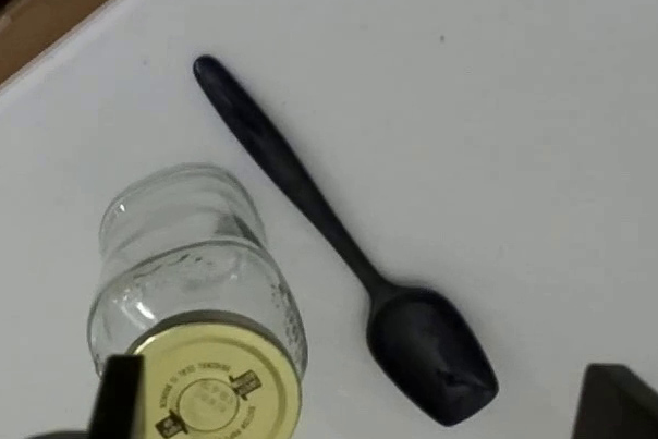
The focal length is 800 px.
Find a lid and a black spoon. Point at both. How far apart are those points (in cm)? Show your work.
Lid: at (222, 392), depth ≈ 27.5 cm
Black spoon: at (425, 349), depth ≈ 44.5 cm
Difference in the image plane ≈ 11.3 cm
Depth difference = 44.5 - 27.5 = 17.0 cm
Total distance = sqrt(difference in the image plane^2 + depth difference^2) = sqrt(11.3^2 + 17.0^2) = 20.4 cm
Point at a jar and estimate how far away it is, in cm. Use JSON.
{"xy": [193, 311], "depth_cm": 27.5}
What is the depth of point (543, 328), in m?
0.48
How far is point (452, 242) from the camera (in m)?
0.45
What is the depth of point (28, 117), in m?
0.41
